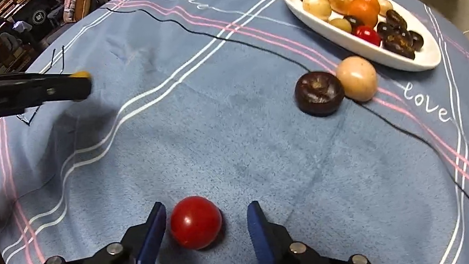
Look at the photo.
<question>If the dark brown fruit @ [319, 93] were nudged away from the picture's centre line, which way would it travel, right or left?
1: right
2: left</question>
<answer>1</answer>
<question>Which way should the beige fruit @ [357, 78] slide to reach the nearer side edge of the photo, left or right?
1: right
2: left</question>
<answer>1</answer>
<question>Suppose this photo were printed on window glass so it reads correctly from indoors. Seen from indoors, is the red tomato @ [196, 222] to the right or left of the beige fruit @ [357, 78]?
1: left
2: right</question>
<answer>1</answer>
